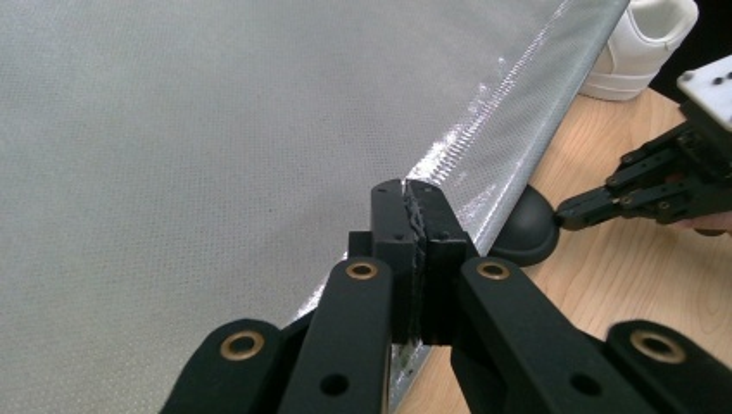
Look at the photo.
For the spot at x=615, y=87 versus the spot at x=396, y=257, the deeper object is the spot at x=615, y=87.
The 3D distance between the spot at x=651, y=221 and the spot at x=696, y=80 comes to 0.181 m.
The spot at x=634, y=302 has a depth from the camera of 0.324 m.
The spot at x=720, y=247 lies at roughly 0.364 m from the camera.
